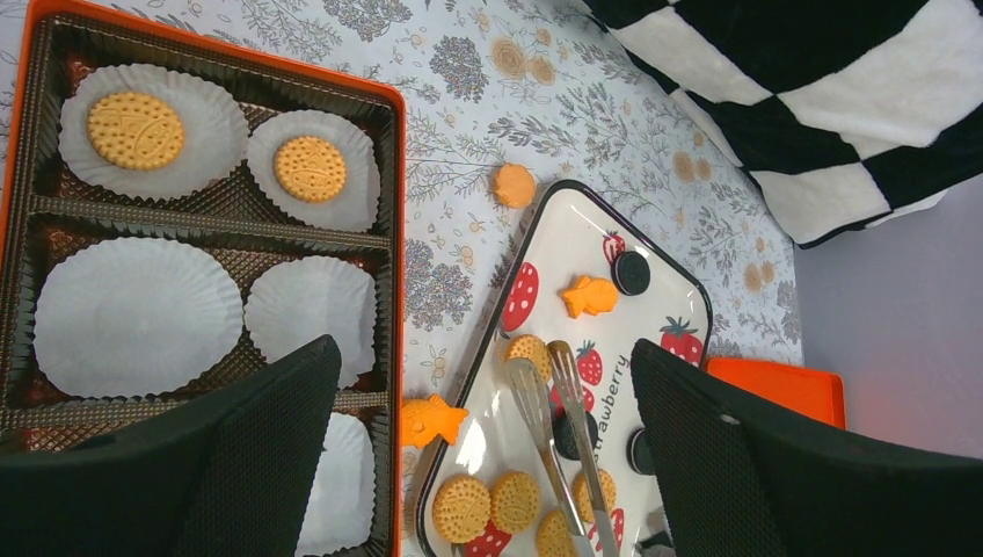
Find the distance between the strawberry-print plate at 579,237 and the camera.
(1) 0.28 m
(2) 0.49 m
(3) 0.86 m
(2)
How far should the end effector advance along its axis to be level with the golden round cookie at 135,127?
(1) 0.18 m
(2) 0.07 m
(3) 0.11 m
(1)
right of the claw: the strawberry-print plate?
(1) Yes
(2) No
(1)
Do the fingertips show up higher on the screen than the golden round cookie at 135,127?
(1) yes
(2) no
(2)
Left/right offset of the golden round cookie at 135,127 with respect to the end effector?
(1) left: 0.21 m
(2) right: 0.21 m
(1)
